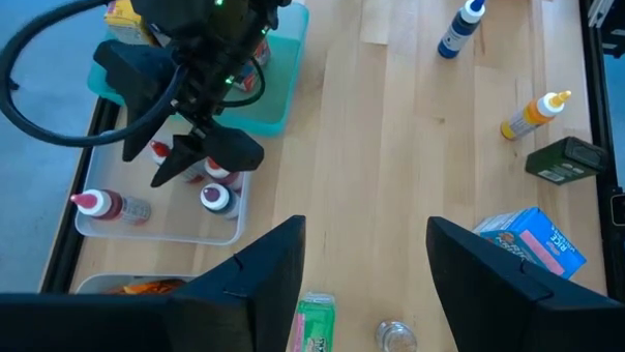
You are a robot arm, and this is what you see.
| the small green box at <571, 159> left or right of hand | right |
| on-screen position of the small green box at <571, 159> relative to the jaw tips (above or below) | above |
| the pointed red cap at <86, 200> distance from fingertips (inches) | 14.0 |
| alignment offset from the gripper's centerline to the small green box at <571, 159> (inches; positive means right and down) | [11.3, 2.8] |
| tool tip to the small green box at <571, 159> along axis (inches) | 11.9 |
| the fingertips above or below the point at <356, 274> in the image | above |
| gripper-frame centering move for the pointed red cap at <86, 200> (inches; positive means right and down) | [-10.5, 3.5] |
